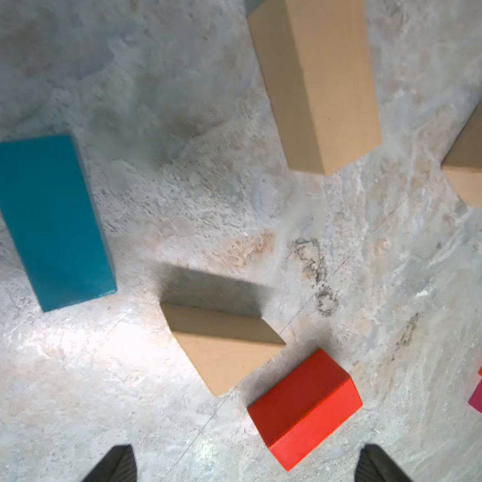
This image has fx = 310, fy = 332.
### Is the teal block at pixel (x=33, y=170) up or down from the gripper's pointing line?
up

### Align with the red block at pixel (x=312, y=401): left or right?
right

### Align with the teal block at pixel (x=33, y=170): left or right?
left

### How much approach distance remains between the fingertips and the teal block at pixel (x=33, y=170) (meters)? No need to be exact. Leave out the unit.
0.03

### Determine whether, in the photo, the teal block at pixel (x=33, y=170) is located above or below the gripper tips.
above

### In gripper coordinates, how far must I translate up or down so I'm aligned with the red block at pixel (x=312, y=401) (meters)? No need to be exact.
down: 0.05

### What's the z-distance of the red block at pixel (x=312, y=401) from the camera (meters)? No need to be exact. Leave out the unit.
0.17

